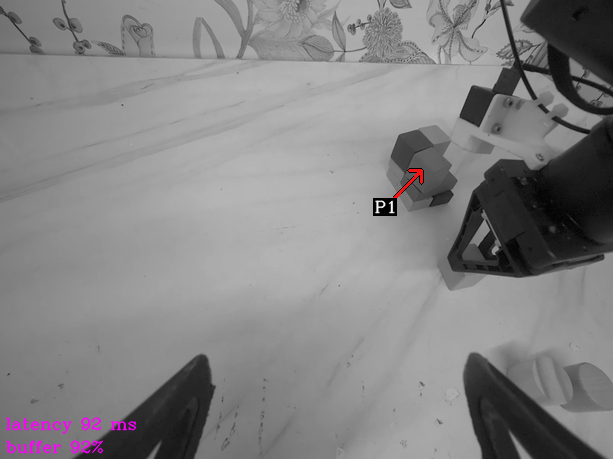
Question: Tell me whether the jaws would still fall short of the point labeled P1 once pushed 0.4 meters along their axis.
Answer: no

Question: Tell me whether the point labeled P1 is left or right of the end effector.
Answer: right

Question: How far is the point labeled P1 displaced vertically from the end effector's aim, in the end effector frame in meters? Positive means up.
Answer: 0.010

